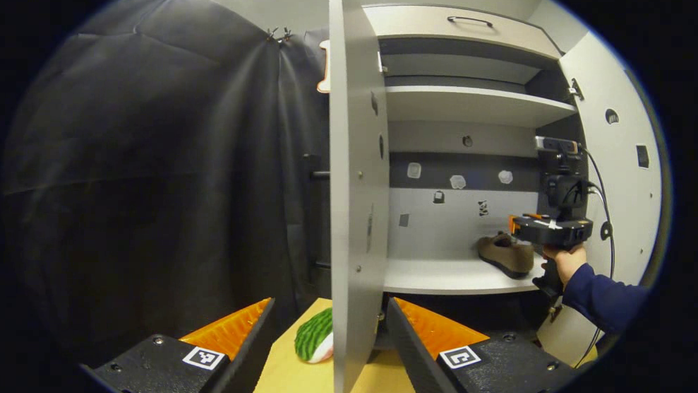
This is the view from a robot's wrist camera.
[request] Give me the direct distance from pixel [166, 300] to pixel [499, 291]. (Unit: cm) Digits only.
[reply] 72.2
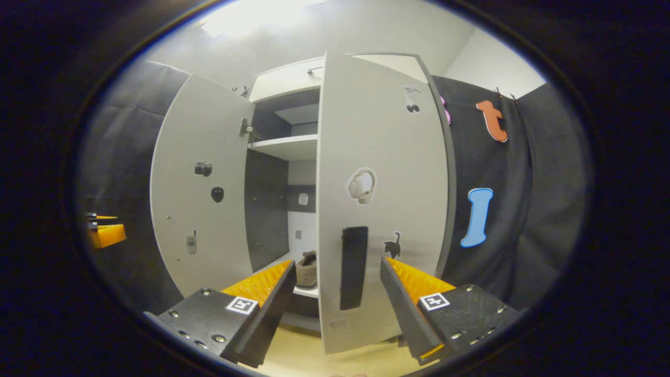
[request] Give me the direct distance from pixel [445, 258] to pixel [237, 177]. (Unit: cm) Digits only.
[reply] 53.6
